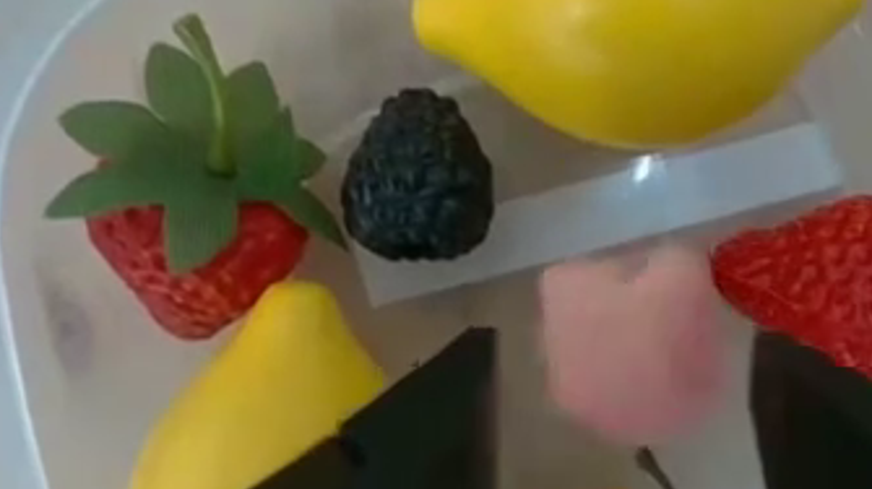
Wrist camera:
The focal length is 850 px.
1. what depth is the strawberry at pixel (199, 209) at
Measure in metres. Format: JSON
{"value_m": 0.137}
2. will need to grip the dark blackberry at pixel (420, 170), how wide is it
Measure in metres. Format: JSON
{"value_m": 0.023}
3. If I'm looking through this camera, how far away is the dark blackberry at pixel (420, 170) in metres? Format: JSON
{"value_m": 0.131}
